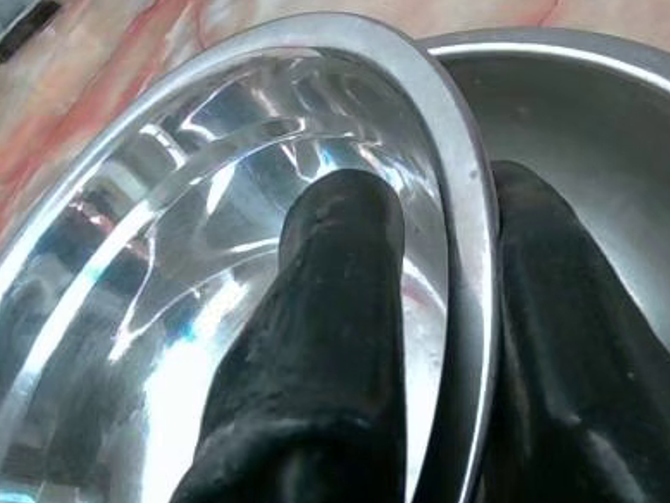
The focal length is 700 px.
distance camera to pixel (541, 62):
6 inches
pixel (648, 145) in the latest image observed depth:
5 inches
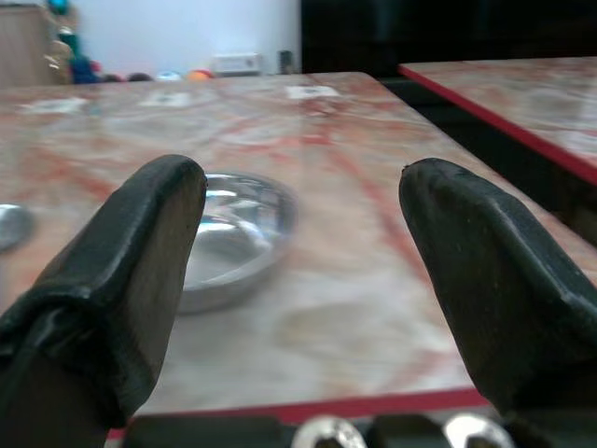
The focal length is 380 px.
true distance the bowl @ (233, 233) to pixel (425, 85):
27 inches
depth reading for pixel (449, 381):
8 inches
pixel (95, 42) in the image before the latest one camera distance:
18 inches
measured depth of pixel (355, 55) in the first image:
5 inches
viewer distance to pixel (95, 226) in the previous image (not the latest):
7 inches
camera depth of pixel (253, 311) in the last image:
9 inches
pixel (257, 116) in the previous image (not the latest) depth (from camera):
6 inches
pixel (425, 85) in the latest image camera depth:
33 inches
